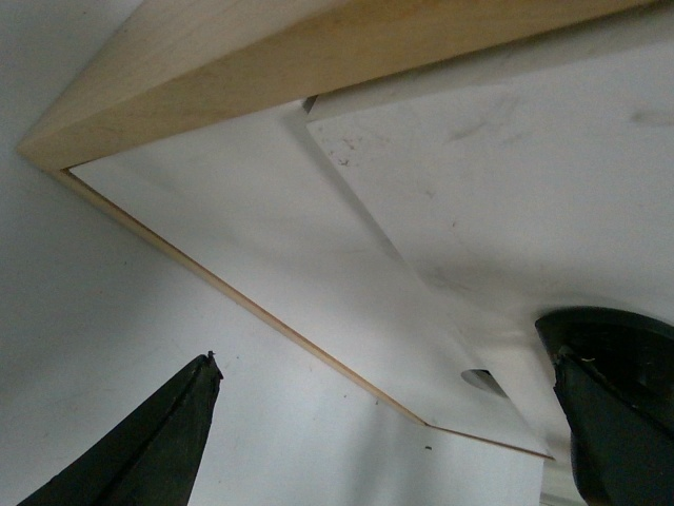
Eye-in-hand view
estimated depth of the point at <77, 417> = 6 inches
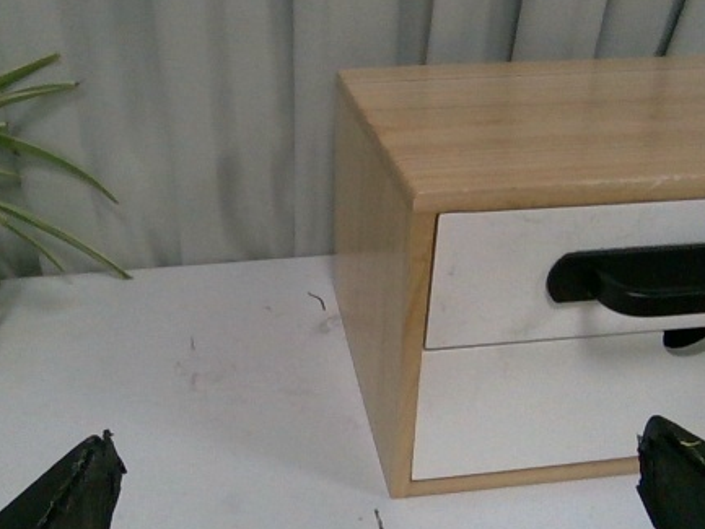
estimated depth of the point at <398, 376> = 14 inches
